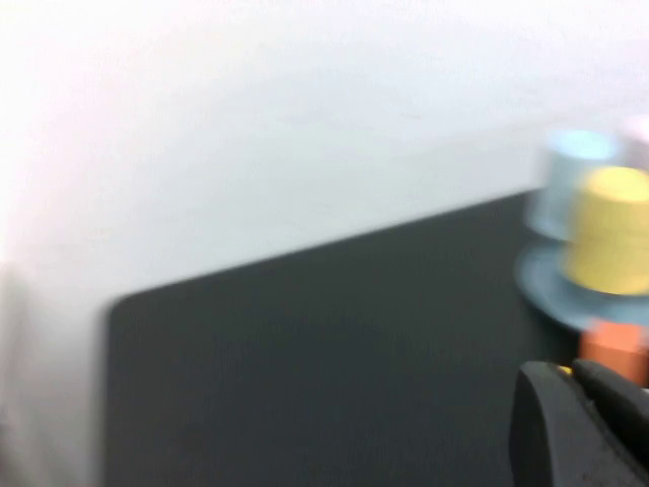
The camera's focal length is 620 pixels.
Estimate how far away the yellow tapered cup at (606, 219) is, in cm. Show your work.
Real size ≈ 10.8 cm
Endpoints: (606, 166), (606, 292)
Size in the image = 292 − 166 = 126 px
Distance = focal length × real size ÷ size in the image = 620 × 10.8 ÷ 126 = 53.1 cm
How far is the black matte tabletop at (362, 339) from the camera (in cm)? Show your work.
Real size ≈ 43.2 cm
Endpoints: (106, 339), (576, 339)
Size in the image = 576 − 106 = 470 px
Distance = focal length × real size ÷ size in the image = 620 × 43.2 ÷ 470 = 57.0 cm
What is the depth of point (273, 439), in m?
0.479
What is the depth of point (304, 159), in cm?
62.8
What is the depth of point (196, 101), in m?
0.566
